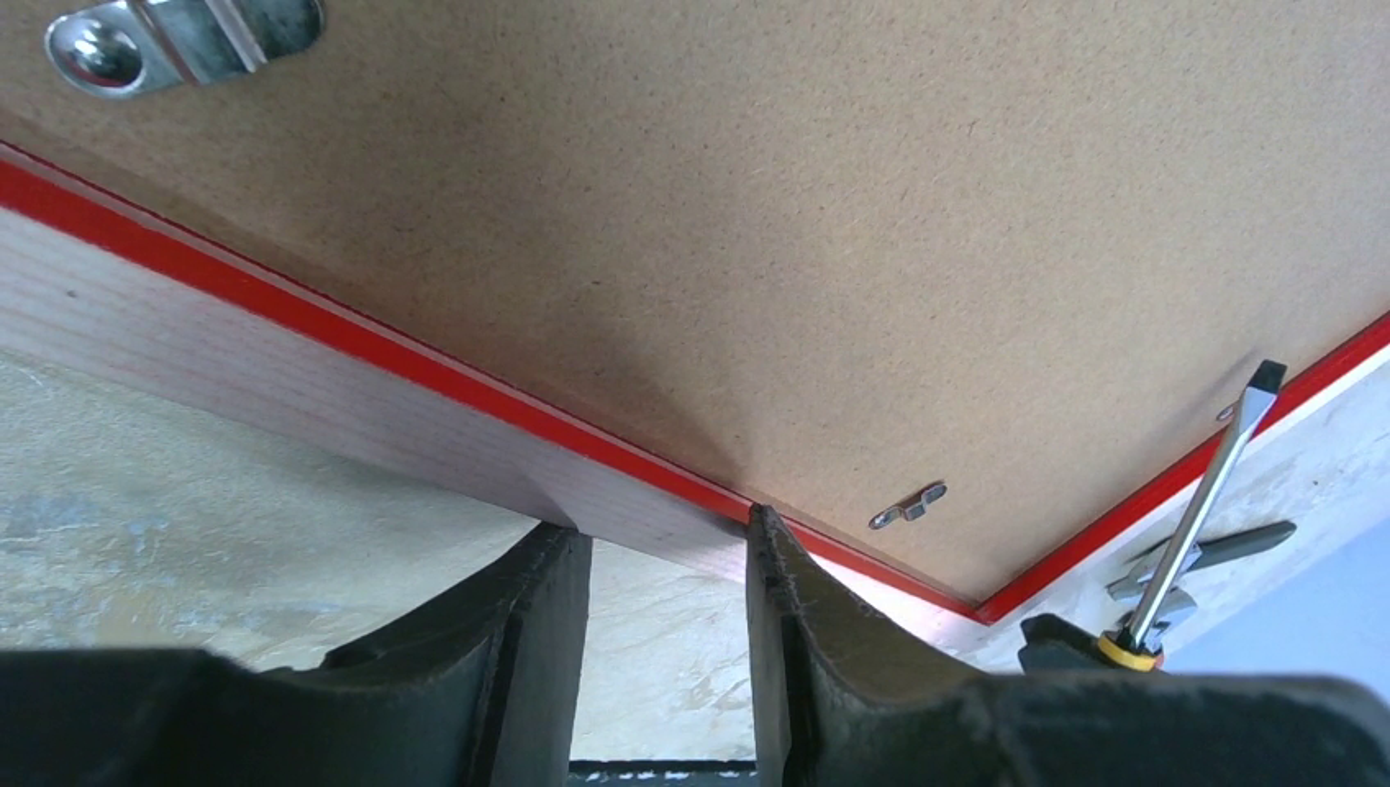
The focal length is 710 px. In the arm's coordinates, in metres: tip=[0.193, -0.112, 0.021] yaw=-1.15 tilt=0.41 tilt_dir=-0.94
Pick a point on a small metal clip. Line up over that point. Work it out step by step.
Small metal clip: at (128, 48)
Going straight down, the gripper lands at: (668, 515)
Gap right in the image ≈ -0.053 m
Gap up in the image ≈ 0.097 m
Image right, in the arm's axes = (cos(yaw), sin(yaw)) = (cos(-1.15), sin(-1.15)) = (0.408, -0.913)
Image up, in the arm's axes = (-sin(yaw), cos(yaw)) = (0.913, 0.408)
Move = gap right * image right + gap up * image up = -0.053 * (0.408, -0.913) + 0.097 * (0.913, 0.408) = (0.067, 0.088) m
Target = tip + move = (0.193, -0.112) + (0.067, 0.088) = (0.260, -0.024) m
Distance to move = sqrt(0.067^2 + 0.088^2) = 0.111 m
Already lined up (within 0.02 m)? 0.111 >= 0.02, so no
